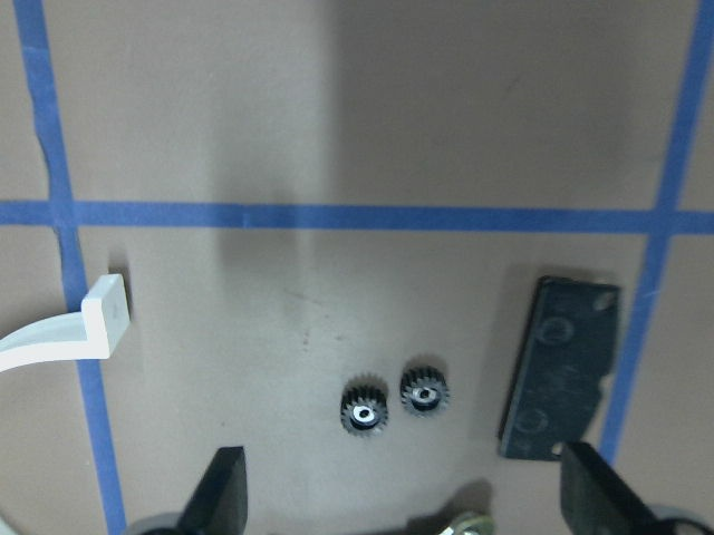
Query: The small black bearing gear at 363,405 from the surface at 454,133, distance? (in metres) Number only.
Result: 0.124
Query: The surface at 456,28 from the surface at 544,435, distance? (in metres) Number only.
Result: 0.180
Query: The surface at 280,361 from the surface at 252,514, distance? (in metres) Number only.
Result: 0.090
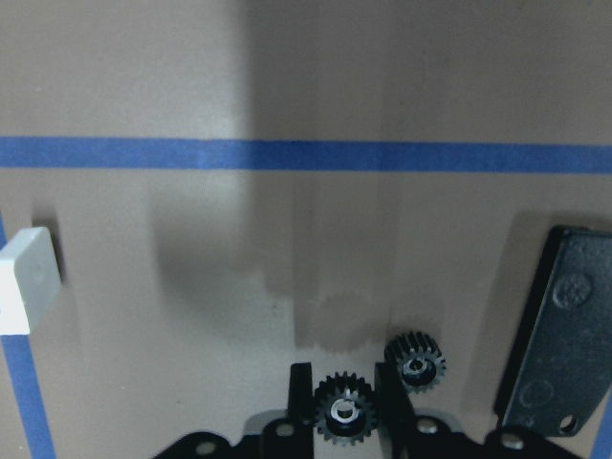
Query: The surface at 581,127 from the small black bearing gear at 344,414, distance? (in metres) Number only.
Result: 0.127
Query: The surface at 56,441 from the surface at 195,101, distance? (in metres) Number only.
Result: 0.151
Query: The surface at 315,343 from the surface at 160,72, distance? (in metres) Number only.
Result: 0.112
